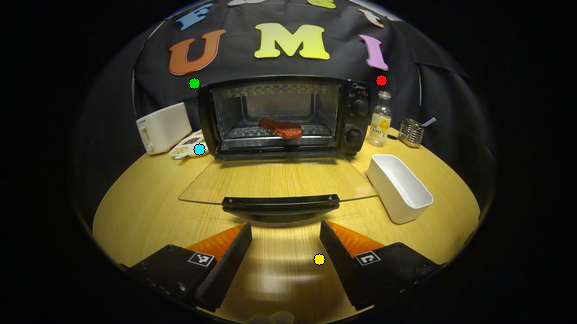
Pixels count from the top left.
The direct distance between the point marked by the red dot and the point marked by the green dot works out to 86.3 centimetres.
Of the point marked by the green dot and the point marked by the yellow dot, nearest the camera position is the point marked by the yellow dot.
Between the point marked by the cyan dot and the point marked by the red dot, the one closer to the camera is the point marked by the cyan dot.
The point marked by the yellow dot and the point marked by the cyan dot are 37.3 centimetres apart.
